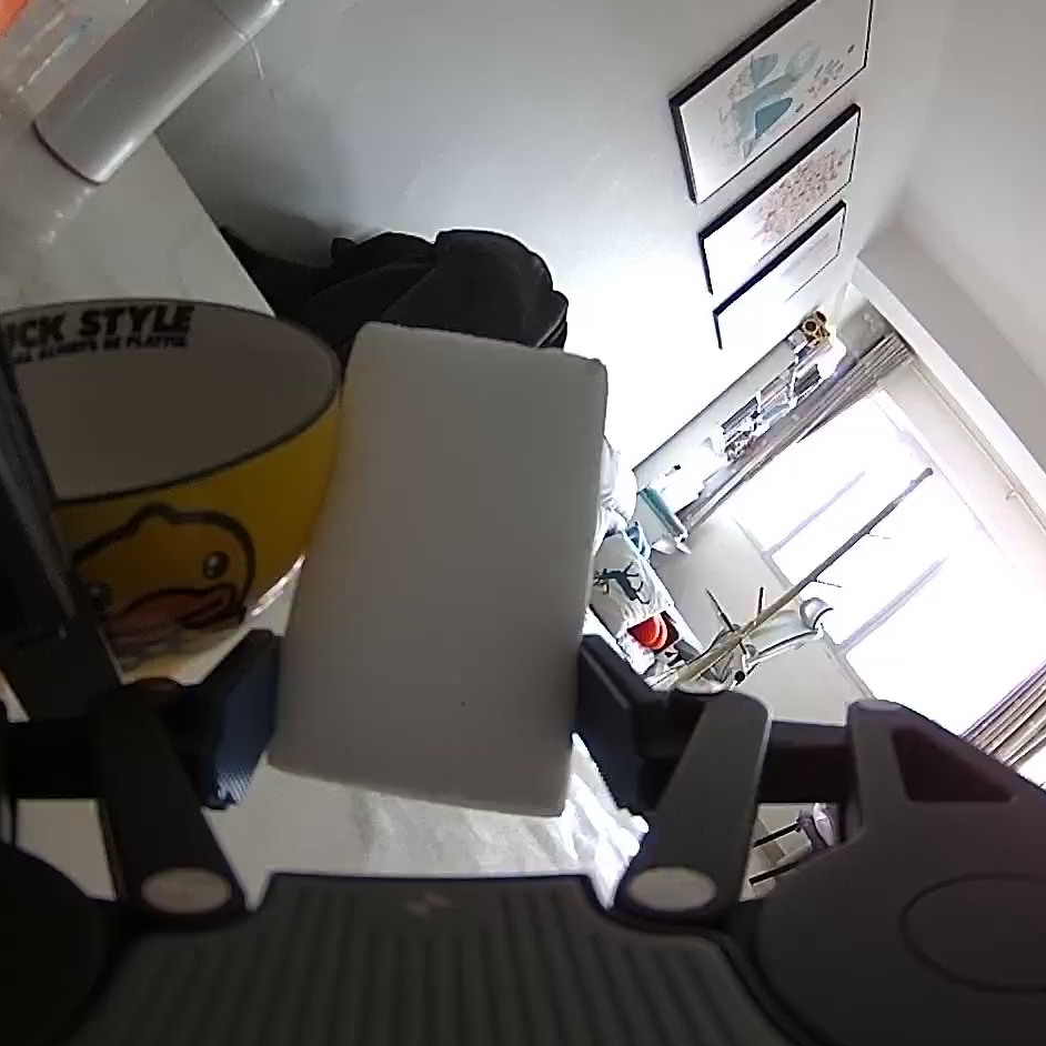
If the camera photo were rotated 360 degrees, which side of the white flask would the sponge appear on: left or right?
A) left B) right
B

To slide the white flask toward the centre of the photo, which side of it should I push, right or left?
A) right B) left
B

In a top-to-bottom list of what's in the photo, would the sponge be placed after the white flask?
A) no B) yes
B

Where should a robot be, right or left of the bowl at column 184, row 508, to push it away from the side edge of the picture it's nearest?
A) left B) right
A

